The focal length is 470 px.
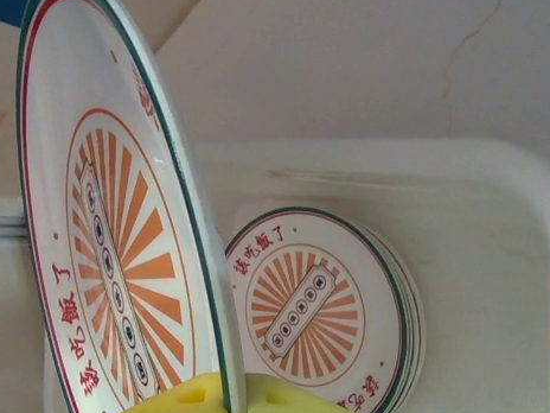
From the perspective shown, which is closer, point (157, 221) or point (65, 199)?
point (157, 221)

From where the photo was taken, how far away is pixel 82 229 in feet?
0.579

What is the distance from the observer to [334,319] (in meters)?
0.339

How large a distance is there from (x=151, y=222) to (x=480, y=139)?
27.1 cm

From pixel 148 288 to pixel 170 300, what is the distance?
0.013 m

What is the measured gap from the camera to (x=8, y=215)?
0.753m

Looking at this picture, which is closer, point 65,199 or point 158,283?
point 158,283

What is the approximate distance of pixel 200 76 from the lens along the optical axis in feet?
1.673

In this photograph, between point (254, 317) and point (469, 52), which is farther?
point (254, 317)

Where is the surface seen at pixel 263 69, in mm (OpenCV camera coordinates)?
(-12, -131, 456)

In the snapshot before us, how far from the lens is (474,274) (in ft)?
1.078

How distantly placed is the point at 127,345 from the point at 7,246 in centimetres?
72.4

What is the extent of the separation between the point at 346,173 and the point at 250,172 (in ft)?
0.344

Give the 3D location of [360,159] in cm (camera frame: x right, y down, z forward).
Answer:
(6.9, -3.7, 38.8)

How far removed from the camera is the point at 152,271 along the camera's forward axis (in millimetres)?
141

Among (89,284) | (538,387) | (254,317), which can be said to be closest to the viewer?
(89,284)

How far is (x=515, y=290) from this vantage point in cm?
31.3

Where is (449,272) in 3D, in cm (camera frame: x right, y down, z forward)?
(12.3, 4.7, 33.8)

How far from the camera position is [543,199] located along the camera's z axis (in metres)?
0.309

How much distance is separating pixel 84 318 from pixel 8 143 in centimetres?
51.7

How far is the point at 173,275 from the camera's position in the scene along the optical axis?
0.132m

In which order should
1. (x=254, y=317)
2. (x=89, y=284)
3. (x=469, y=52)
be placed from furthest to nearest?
(x=254, y=317), (x=469, y=52), (x=89, y=284)

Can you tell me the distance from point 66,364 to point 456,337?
0.847 ft
